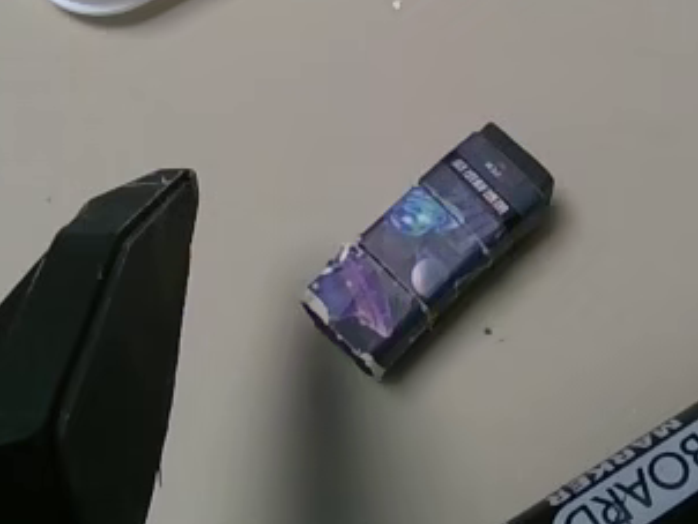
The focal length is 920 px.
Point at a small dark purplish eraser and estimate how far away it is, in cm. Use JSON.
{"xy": [394, 282], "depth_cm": 13.9}
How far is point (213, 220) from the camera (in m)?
0.16
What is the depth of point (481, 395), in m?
0.14
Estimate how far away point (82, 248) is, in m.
0.10
